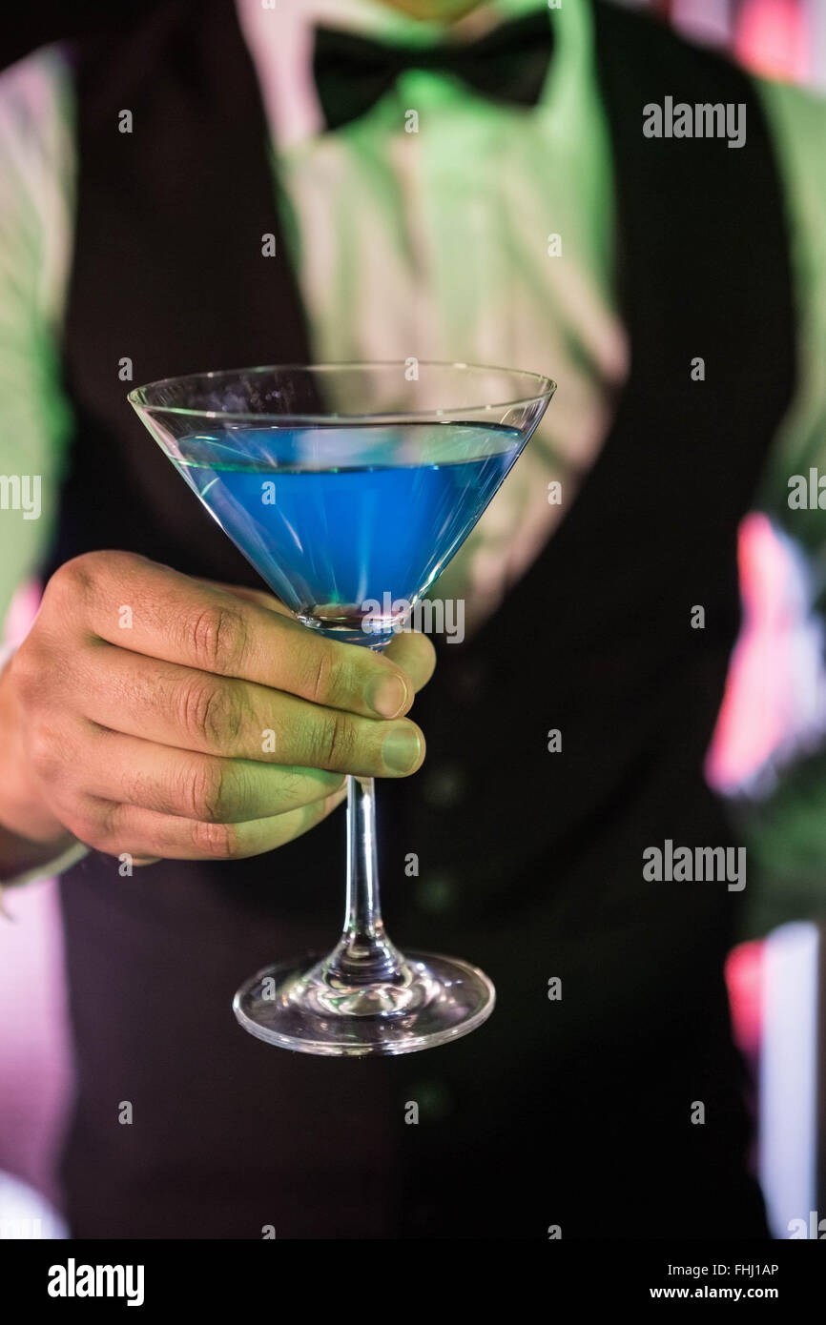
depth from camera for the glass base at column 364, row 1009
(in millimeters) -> 503 mm.
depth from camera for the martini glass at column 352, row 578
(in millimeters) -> 479 mm.
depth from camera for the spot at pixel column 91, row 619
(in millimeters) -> 505 mm.
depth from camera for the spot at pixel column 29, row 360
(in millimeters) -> 606 mm.
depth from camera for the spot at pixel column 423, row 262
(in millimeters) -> 615 mm.
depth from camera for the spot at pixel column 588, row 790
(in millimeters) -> 616 mm.
